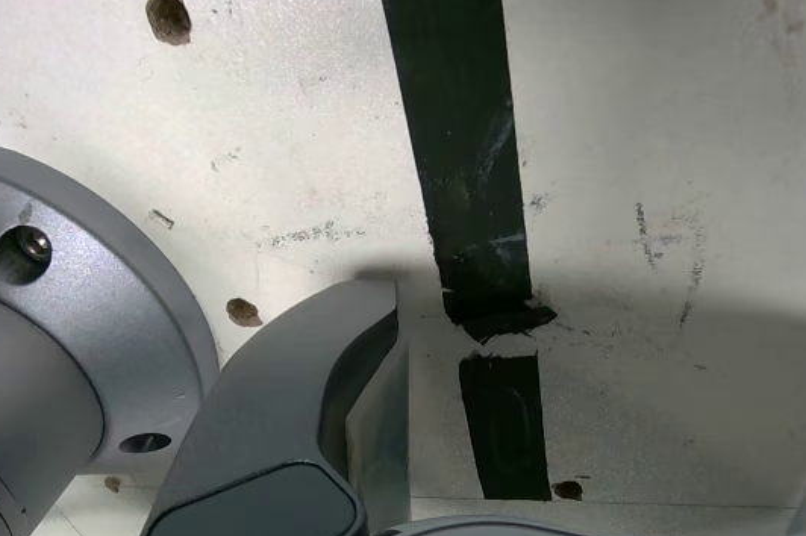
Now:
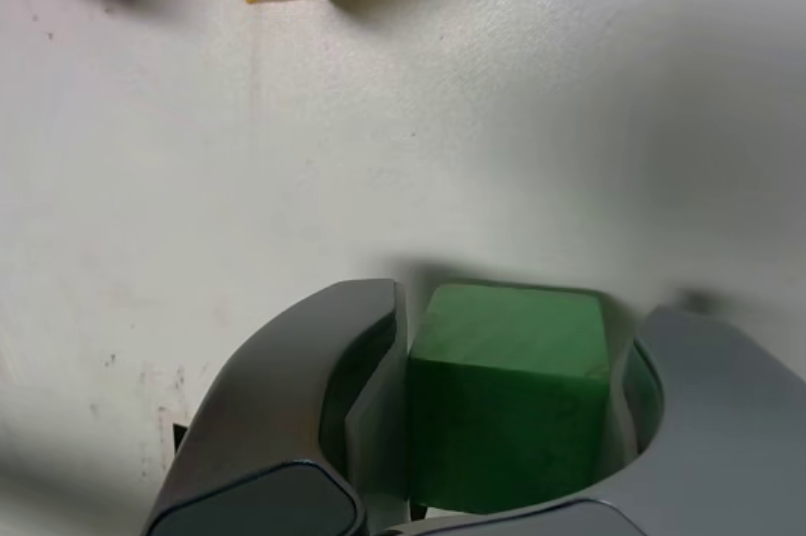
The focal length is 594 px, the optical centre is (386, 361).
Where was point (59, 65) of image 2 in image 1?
out of view
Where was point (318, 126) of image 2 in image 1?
out of view
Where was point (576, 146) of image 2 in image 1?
out of view
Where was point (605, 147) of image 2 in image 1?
out of view
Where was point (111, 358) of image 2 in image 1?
out of view
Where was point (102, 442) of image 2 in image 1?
out of view
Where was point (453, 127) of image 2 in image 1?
out of view
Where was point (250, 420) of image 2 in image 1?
on the gripper
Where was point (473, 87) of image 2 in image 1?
out of view
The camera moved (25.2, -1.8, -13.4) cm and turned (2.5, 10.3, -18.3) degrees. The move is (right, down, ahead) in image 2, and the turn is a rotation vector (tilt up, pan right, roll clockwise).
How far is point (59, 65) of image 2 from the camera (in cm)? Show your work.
Match in image 1: out of view, so can't triangulate
Depth ≈ 15.2 cm
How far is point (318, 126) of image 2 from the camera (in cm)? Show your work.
Match in image 1: out of view, so can't triangulate
Depth ≈ 14.3 cm
